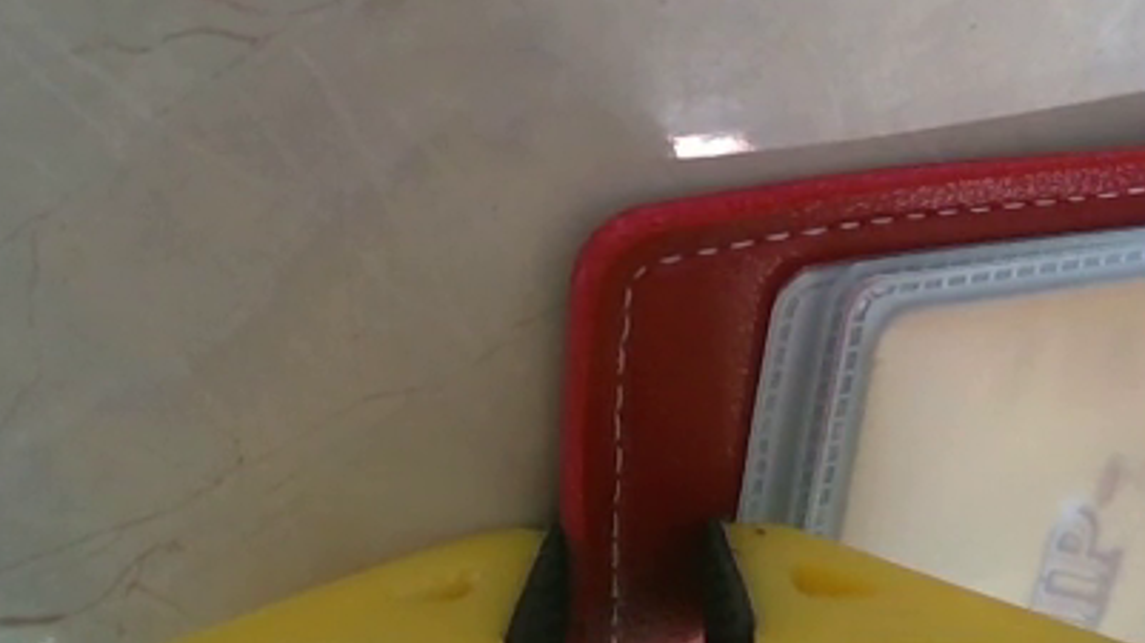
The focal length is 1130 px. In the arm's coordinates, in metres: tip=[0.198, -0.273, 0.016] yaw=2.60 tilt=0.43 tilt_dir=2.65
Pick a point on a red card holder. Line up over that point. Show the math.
Red card holder: at (675, 287)
Spot straight below the gripper: (632, 579)
Error right in the image ≈ 0.003 m
Error up in the image ≈ 0.028 m
Image right, in the arm's axes = (cos(yaw), sin(yaw)) = (cos(2.60), sin(2.60)) = (-0.857, 0.516)
Image up, in the arm's axes = (-sin(yaw), cos(yaw)) = (-0.516, -0.857)
Move = error right × image right + error up × image up = 0.003 × (-0.857, 0.516) + 0.028 × (-0.516, -0.857) = (-0.017, -0.022) m
Target = tip + move = (0.198, -0.273) + (-0.017, -0.022) = (0.181, -0.295) m
Length of the move = √((-0.017)² + (-0.022)²) = 0.028 m
Lined up to begin with (within 0.02 m)? 0.028 ≥ 0.02, so no
